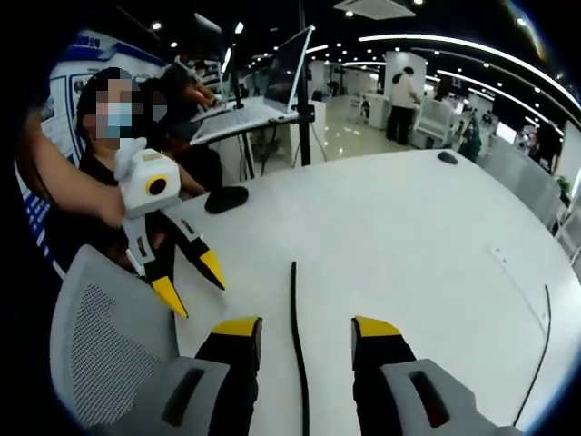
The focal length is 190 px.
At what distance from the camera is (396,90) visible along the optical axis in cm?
225.1

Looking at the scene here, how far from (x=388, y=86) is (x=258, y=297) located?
18.574 ft

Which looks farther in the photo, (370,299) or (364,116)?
(364,116)

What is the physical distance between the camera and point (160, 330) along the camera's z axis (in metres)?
0.189

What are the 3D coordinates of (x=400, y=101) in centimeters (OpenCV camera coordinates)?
(164.4, -200.9, 230.5)

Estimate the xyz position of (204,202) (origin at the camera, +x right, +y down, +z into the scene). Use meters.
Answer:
(-0.225, -0.056, 0.418)

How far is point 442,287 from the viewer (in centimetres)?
22.8

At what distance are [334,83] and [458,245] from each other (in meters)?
5.909

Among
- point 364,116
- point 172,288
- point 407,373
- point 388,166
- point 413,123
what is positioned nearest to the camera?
point 407,373

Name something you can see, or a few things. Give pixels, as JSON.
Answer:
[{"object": "black cable", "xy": [294, 309]}]

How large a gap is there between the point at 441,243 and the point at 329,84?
230.63 inches

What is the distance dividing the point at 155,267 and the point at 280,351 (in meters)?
0.169

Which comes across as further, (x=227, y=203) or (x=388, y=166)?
(x=388, y=166)

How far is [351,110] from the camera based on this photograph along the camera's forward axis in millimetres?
4031

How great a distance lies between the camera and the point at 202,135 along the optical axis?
37.8cm

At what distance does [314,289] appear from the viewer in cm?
25.2

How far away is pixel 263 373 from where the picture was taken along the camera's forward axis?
0.551ft

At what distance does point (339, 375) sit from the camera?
16.3 cm
